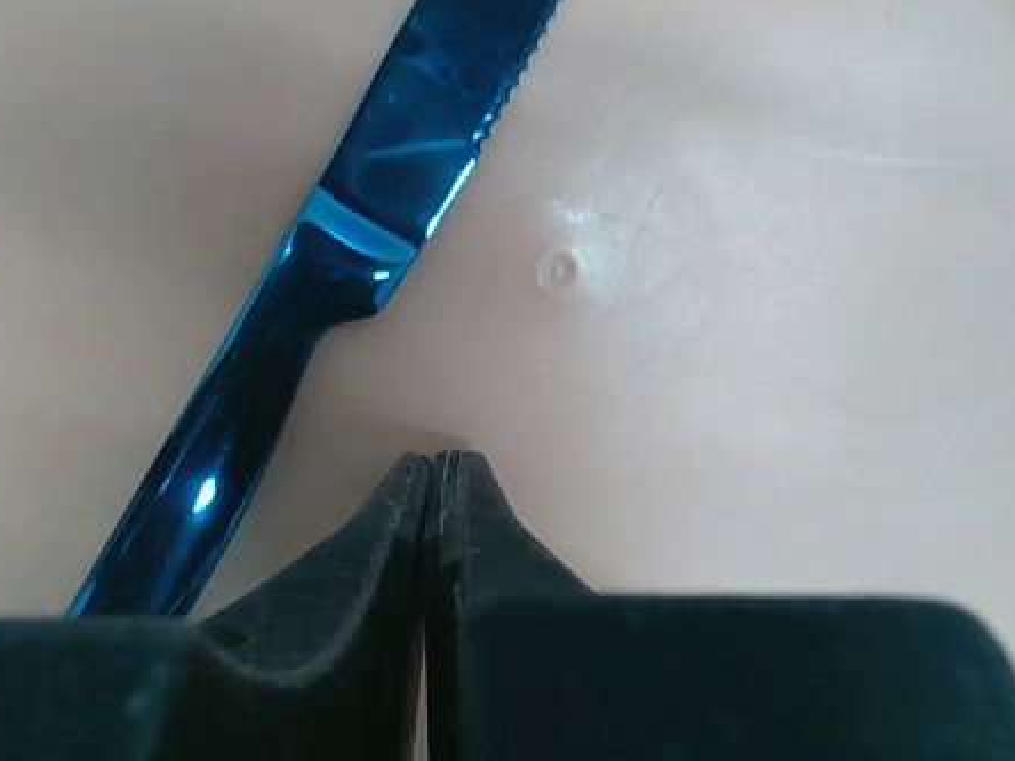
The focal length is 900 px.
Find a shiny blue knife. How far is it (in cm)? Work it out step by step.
Pixel: (405, 154)
Edge pixels: (315, 190), (419, 249)
Span in pixels = sqrt((419 - 315)**2 + (249 - 190)**2) = 120 px
Actual span ~ 1.9 cm
Distance = focal length * actual span / span in pixels = 900 * 1.9 / 120 = 14.2 cm
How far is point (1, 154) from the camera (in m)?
0.143
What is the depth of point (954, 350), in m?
0.150
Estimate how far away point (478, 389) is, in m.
0.149
